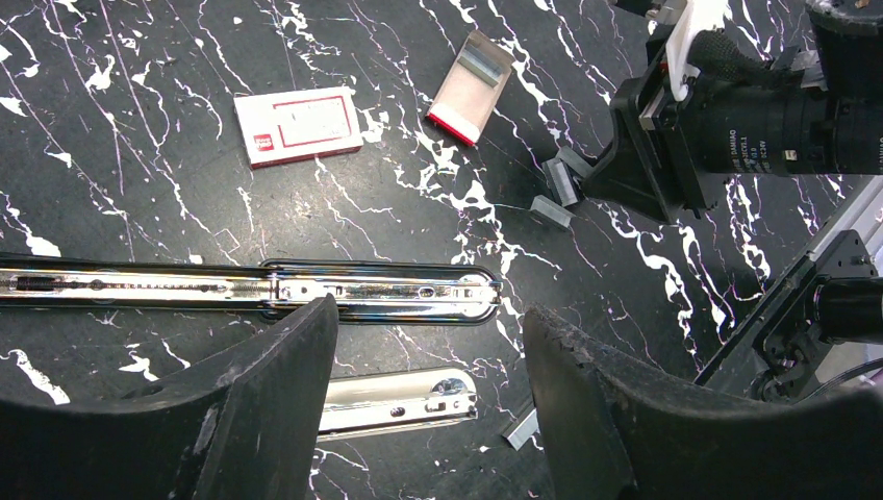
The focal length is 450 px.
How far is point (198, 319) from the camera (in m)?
0.249
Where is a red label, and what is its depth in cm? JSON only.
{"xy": [261, 140], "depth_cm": 25.9}
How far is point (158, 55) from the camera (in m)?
0.253
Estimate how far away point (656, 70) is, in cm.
23.7
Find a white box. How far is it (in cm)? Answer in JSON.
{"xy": [299, 125], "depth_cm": 26.7}
